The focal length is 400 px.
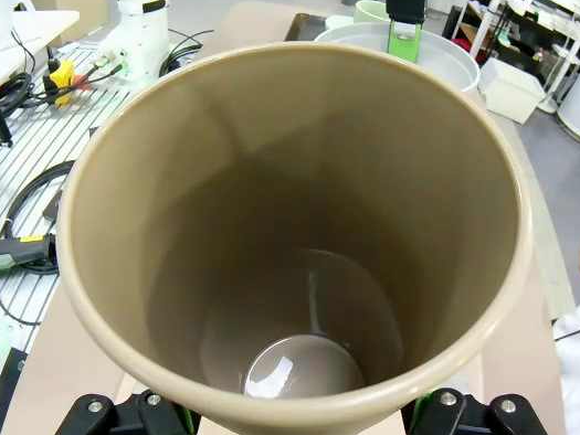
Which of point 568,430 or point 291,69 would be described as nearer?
point 291,69

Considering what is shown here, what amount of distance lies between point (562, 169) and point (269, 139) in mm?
2792

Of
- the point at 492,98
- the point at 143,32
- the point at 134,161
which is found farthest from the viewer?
the point at 492,98

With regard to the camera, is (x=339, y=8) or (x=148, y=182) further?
(x=339, y=8)

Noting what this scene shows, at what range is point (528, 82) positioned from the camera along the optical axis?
233.4 cm

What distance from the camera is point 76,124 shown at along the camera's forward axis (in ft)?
2.488

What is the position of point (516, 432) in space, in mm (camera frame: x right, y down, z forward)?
(54, 51, 75)

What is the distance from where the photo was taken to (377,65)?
4.16 inches

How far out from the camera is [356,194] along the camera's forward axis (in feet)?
0.448

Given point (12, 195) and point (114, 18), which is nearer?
point (12, 195)

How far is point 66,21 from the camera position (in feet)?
3.148

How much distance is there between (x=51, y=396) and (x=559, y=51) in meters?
3.489

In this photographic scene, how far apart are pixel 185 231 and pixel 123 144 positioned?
4.0 centimetres

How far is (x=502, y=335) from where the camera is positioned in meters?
0.414

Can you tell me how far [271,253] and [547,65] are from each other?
3.479 meters

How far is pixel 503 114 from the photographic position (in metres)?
2.467

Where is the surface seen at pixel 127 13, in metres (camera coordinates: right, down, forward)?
(-0.361, -0.452, 0.760)

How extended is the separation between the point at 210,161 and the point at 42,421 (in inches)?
13.20

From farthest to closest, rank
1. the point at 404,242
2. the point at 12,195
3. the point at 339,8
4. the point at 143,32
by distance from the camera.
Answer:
the point at 339,8
the point at 143,32
the point at 12,195
the point at 404,242

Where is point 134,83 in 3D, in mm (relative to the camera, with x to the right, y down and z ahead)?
(-365, -315, 855)

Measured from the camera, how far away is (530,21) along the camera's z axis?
2390 millimetres

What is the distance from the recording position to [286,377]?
0.550 ft

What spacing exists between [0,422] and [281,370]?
469mm
